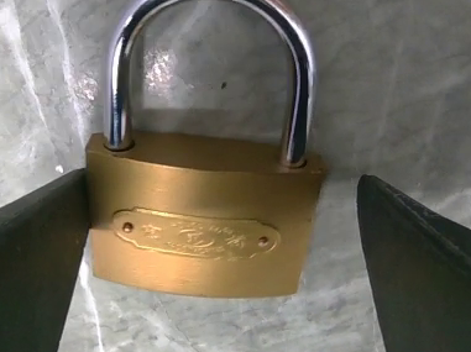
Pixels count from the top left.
Quick one: depth of the brass padlock seen at (199, 215)? Answer in a sentence.
The distance from the camera to the brass padlock seen at (199, 215) comes out to 0.14 meters.

